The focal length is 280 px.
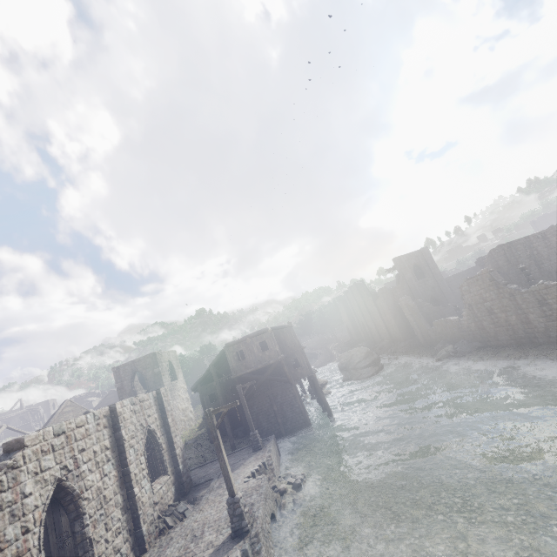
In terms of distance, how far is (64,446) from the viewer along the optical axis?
35.8 feet

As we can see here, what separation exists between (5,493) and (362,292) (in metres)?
52.5

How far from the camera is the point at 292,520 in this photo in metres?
13.7

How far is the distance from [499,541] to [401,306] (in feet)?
111

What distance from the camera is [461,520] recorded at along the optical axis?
10.5m

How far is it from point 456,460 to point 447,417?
574 cm

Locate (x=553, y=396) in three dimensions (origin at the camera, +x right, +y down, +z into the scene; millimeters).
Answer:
(16237, 6973, 16469)

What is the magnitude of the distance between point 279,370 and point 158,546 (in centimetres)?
1644

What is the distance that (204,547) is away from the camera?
11227mm

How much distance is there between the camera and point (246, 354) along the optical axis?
26.3 m

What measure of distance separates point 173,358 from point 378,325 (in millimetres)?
36302

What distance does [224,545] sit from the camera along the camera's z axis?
10883 mm

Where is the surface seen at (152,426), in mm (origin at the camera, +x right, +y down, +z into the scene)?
(-7733, 9124, 17125)

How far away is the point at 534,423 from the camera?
14828 mm

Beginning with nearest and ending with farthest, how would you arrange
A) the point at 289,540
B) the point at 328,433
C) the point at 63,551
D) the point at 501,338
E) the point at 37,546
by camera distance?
the point at 37,546 → the point at 63,551 → the point at 289,540 → the point at 328,433 → the point at 501,338

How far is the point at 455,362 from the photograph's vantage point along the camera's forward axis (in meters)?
28.9

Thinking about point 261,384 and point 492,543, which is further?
point 261,384

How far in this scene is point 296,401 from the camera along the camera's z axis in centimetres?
2700

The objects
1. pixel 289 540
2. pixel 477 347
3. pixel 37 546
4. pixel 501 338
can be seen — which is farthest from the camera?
pixel 477 347

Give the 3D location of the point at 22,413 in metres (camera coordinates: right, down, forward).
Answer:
(-58.09, 30.67, 63.12)

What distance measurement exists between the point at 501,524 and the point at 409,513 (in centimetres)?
332

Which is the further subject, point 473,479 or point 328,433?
point 328,433

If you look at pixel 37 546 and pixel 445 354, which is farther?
pixel 445 354
